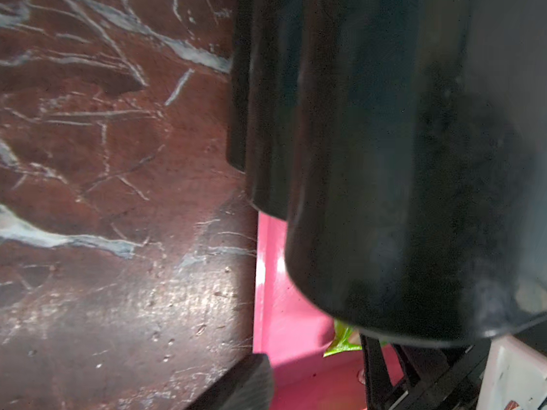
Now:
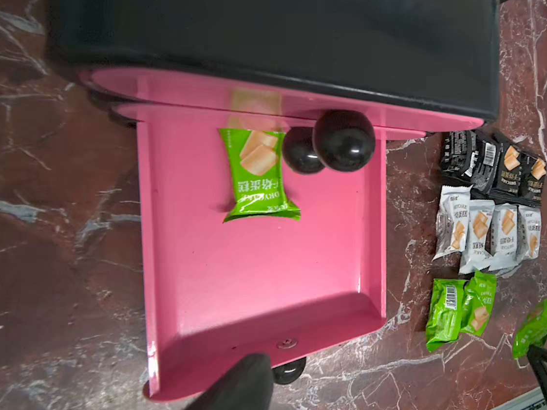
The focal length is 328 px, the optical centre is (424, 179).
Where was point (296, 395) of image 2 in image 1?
hidden
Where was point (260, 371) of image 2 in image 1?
on the gripper
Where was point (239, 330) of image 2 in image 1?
[321, 358]
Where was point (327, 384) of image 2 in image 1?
hidden
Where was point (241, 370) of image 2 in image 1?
on the gripper
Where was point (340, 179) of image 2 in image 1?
hidden
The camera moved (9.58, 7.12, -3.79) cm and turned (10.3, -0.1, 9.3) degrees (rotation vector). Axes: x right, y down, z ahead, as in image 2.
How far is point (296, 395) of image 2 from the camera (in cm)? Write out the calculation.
In image 1: hidden, so can't triangulate
Estimated depth ≈ 29.9 cm
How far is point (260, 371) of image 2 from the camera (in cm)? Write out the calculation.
In image 1: it moves with the camera, so can't triangulate
Estimated depth ≈ 9.1 cm
